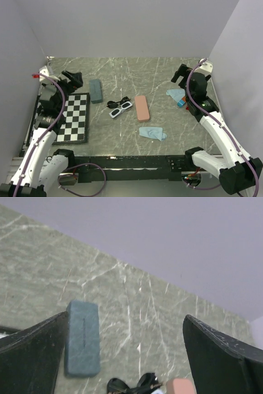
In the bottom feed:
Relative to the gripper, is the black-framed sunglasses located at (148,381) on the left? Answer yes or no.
no
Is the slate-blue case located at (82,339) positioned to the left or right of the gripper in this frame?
left
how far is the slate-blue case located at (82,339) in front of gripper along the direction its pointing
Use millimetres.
102 mm
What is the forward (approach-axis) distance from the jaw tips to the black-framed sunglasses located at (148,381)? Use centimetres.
5.1 cm
